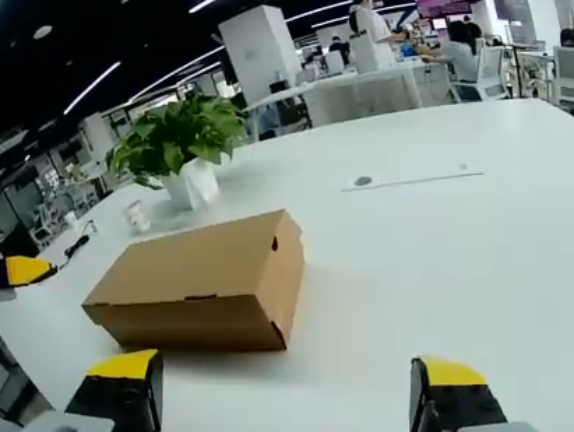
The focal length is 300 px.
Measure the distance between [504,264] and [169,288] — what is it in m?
0.39

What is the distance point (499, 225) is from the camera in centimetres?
33.0

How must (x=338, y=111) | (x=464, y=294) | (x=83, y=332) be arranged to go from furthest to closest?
(x=338, y=111) > (x=83, y=332) > (x=464, y=294)

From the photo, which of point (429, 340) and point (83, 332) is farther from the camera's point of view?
point (83, 332)

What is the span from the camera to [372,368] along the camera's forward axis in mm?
239

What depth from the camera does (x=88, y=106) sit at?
17.167 feet

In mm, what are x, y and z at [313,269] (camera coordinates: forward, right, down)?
(401, 37, 73)

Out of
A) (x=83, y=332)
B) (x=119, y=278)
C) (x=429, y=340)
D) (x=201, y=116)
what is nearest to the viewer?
(x=429, y=340)

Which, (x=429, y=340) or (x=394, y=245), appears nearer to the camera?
(x=429, y=340)

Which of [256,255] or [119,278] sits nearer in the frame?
[256,255]

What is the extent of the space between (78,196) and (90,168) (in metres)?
0.65

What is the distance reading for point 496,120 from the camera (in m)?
0.65

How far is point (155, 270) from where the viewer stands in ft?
1.14

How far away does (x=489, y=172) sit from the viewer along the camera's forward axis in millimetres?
450

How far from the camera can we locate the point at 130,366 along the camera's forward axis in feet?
0.29

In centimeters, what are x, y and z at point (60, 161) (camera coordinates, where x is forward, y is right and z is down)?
(511.6, -507.5, -125.9)

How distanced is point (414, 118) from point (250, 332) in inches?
34.84

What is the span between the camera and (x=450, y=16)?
228.5 cm

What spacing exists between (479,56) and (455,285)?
9.016 ft

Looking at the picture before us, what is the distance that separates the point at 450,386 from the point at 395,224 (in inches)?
14.67

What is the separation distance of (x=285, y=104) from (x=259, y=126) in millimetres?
576

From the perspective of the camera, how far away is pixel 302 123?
179.99 inches

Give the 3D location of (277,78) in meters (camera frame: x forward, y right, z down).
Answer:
(5.166, -0.181, -2.598)
